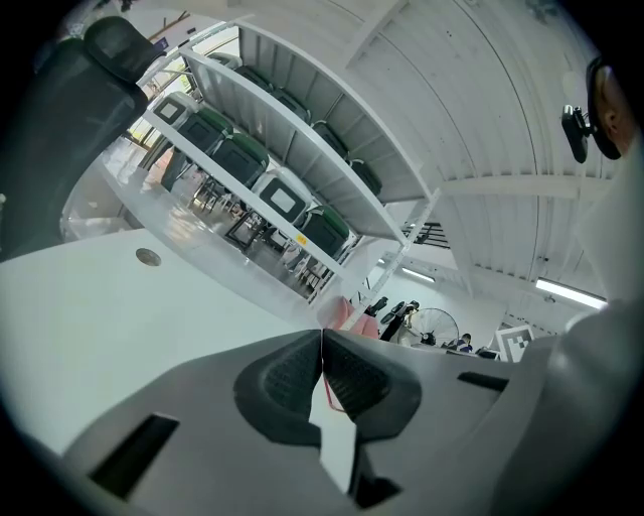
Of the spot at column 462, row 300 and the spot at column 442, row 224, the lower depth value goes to the spot at column 442, row 224.
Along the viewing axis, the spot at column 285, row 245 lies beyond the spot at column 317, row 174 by 5.99 metres.
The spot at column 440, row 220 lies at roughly 2.10 metres from the camera.
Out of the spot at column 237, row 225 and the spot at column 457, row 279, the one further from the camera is the spot at column 457, row 279.
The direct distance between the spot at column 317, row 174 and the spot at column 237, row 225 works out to 2.42 metres.
